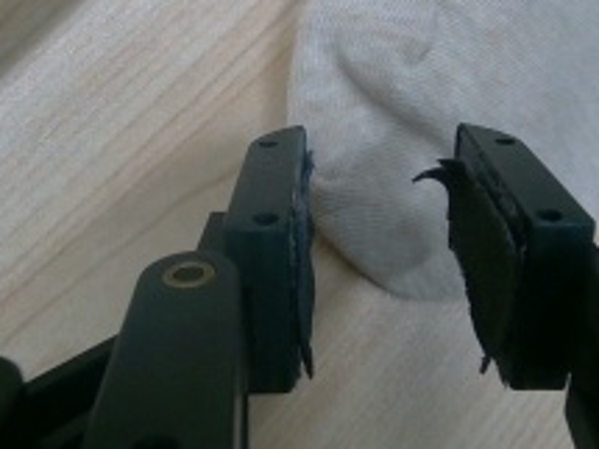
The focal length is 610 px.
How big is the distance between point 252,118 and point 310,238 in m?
0.03

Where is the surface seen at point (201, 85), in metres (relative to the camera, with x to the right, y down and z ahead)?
(-0.018, -0.027, 0.115)

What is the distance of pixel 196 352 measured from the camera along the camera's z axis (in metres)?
0.06

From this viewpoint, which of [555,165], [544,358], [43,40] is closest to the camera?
[544,358]

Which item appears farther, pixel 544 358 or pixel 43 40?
pixel 43 40

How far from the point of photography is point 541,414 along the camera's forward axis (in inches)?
5.21

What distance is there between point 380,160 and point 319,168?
0.01 m

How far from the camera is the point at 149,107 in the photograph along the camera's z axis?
11.3 centimetres

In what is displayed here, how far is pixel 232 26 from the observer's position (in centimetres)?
11.6

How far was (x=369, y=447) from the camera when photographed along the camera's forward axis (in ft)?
0.41

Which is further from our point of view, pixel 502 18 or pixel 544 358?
pixel 502 18

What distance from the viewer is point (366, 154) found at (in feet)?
0.38

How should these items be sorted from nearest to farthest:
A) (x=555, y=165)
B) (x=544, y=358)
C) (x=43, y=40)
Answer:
1. (x=544, y=358)
2. (x=43, y=40)
3. (x=555, y=165)

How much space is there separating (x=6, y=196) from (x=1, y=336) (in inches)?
0.97

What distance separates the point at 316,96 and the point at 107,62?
0.129 ft

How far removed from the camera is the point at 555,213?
0.08 metres

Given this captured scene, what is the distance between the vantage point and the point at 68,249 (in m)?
0.11

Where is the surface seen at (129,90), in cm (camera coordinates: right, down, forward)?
(-3.1, -2.5, 11.3)

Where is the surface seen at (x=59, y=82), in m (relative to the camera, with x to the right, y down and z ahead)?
(-0.043, -0.026, 0.110)

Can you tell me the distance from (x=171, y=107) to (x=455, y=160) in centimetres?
5.3

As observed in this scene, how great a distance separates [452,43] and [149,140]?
64 millimetres

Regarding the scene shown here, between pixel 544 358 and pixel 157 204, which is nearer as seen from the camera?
pixel 544 358

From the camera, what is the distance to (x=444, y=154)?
0.11 metres
